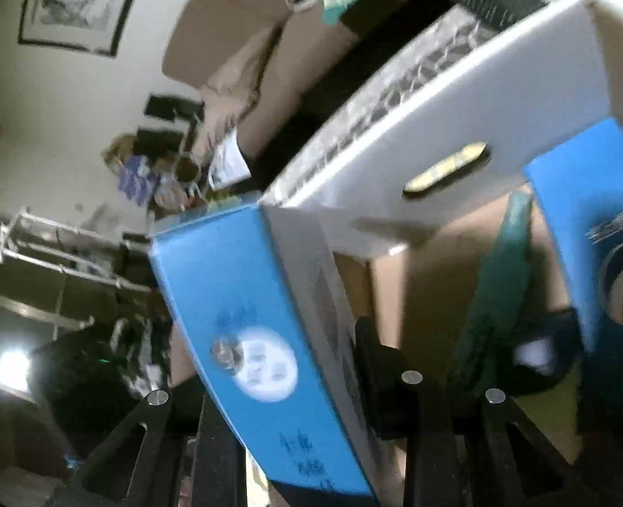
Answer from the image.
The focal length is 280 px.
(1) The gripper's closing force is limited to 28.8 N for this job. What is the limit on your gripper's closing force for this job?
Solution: My closing force is limited to 28.8 N.
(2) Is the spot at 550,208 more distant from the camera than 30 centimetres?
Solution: Nope.
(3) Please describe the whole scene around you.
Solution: My black gripper is in front, with a blue and white box beside an open container that has white sides and holds a dark green item and something blue. Behind them are brown upholstered furniture, some clutter and a framed picture on a pale wall. The view is tilted, and a bright light shines on the left.
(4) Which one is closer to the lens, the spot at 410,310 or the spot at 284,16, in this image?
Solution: spot at 410,310
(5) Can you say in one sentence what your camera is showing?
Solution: A blue and white box is by my black gripper, next to an open white-sided container with several items inside, in a room with brown upholstered furniture.
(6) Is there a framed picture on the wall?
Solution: Yes, there is.
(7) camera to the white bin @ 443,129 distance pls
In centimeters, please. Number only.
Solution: 11.9
